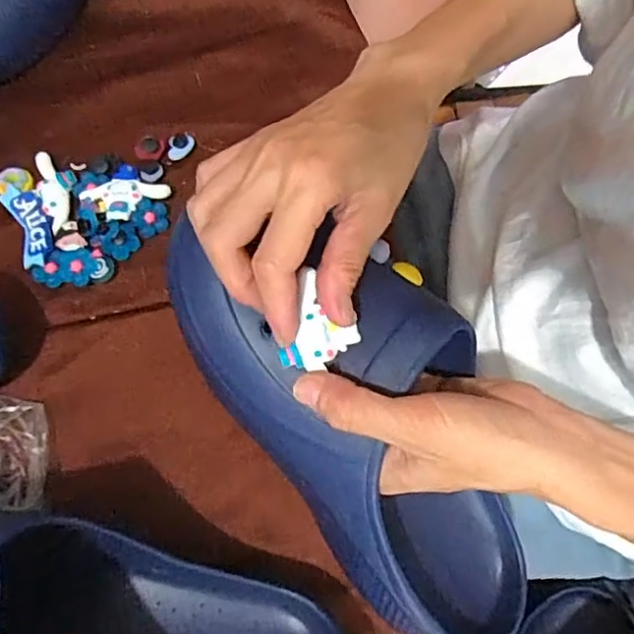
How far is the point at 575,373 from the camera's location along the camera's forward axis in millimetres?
389

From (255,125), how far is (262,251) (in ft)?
0.644

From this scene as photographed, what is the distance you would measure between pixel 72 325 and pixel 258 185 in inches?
7.92

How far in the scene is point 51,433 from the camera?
14.49 inches

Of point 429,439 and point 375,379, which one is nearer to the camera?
point 429,439

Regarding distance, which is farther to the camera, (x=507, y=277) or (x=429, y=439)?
(x=507, y=277)

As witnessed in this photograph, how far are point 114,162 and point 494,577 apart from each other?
352 millimetres

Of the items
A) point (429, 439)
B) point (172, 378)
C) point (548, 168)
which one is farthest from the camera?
point (548, 168)

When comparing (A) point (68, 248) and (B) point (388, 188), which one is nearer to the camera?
(B) point (388, 188)

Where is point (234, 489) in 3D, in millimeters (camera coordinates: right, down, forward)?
(-51, 103, 368)

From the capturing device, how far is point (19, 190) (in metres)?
0.388

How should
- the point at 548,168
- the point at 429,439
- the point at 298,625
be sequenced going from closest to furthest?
the point at 429,439 < the point at 298,625 < the point at 548,168

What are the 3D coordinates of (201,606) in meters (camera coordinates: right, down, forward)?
(-0.062, 0.150, 0.325)

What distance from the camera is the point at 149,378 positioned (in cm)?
37.6

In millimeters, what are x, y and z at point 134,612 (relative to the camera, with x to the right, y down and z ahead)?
(-95, 150, 319)

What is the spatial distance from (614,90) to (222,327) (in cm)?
23.4

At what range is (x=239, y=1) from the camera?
426mm

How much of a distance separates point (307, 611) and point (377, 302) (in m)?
0.165

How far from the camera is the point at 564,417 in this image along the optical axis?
0.897 ft

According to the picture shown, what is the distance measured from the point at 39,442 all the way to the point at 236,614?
155mm

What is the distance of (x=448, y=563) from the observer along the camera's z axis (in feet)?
1.159

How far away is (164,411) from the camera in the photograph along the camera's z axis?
37.3 centimetres

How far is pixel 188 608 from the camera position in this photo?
0.324 m
